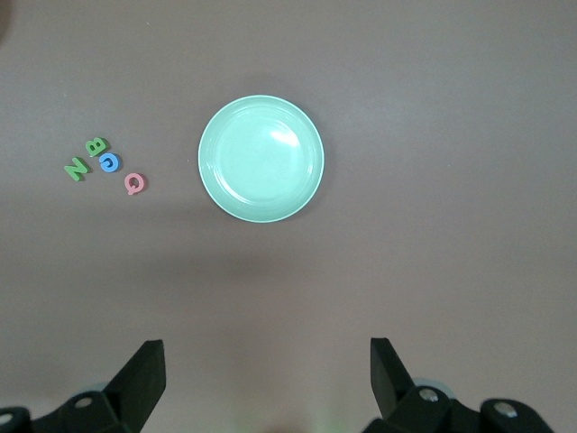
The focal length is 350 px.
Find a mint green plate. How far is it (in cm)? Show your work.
Location: (261, 155)
Edge pixels: (261, 96), (261, 222)
Size in the image = 222 - 96 = 126 px
Actual size ~ 19.9 cm
Distance from the camera = focal length * actual size / size in the image = 350 * 19.9 / 126 = 55.3 cm
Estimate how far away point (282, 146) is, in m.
0.565
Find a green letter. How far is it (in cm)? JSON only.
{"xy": [78, 169], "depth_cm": 58.0}
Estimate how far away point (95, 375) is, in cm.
65.5
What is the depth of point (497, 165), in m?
0.562
